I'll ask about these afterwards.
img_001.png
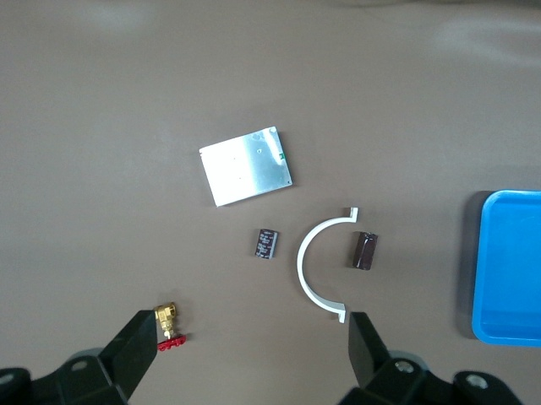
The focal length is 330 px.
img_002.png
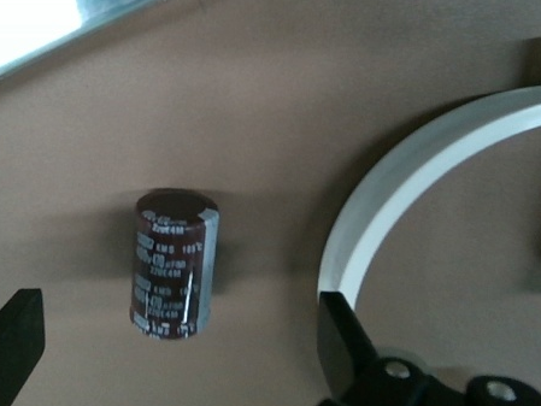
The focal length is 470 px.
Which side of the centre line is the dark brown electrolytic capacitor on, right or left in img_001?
right
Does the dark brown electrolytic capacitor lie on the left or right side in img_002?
left
